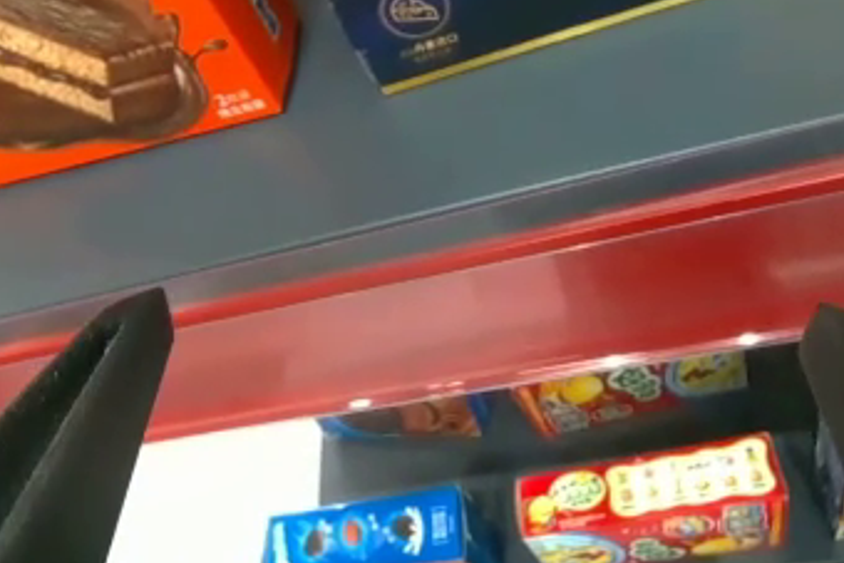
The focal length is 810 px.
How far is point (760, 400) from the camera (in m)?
0.537
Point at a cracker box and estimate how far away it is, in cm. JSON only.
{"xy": [683, 502], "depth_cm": 45.7}
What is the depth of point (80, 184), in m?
0.240
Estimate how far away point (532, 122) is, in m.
0.199
